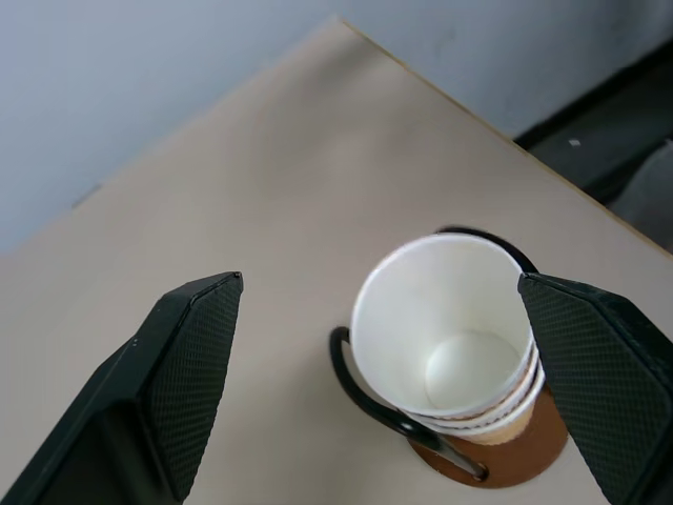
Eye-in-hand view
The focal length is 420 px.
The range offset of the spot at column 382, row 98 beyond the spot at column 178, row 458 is 385 millimeters.
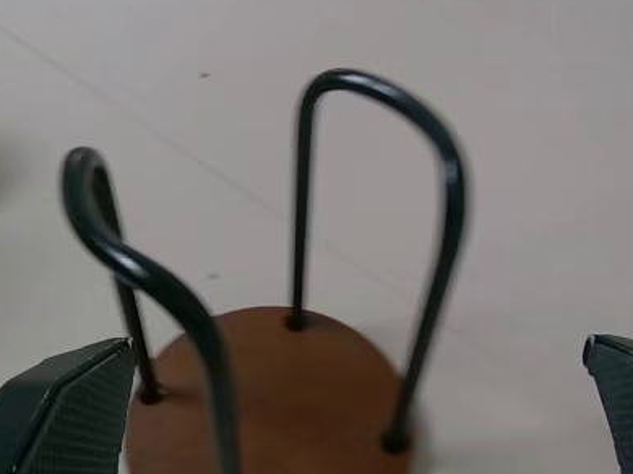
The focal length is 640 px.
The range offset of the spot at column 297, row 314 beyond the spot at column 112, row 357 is 155 millimeters.
